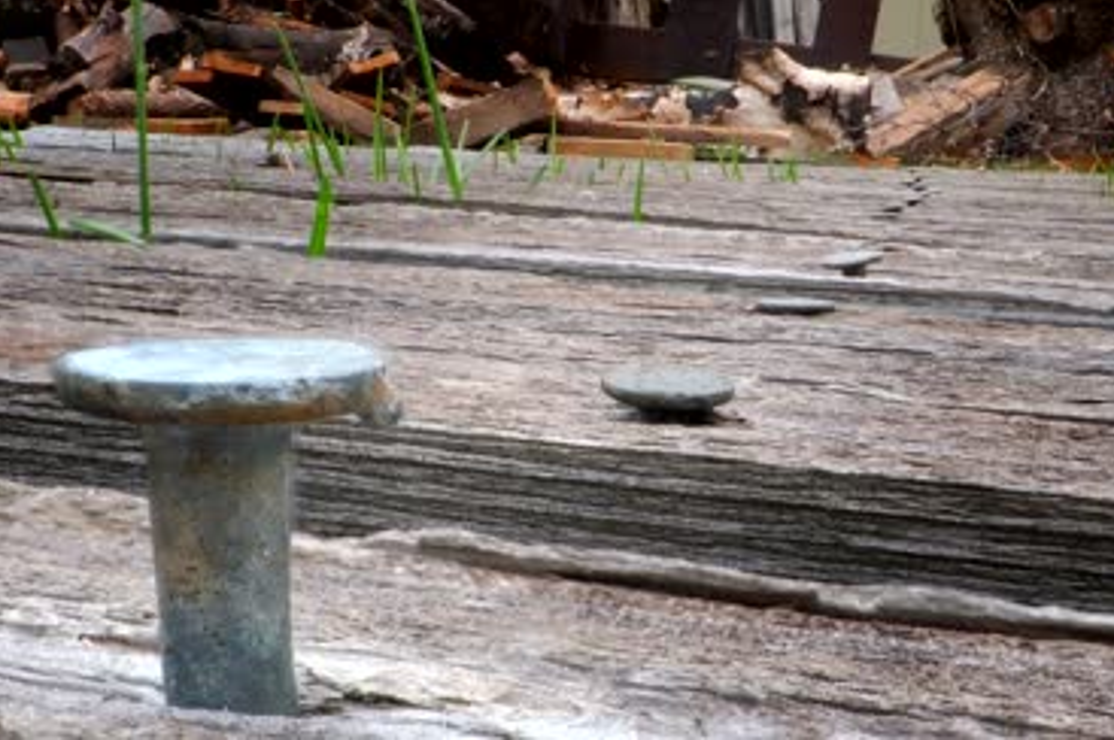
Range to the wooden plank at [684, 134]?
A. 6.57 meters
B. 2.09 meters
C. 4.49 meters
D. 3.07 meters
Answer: C
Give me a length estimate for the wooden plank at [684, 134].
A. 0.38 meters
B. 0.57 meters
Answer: A
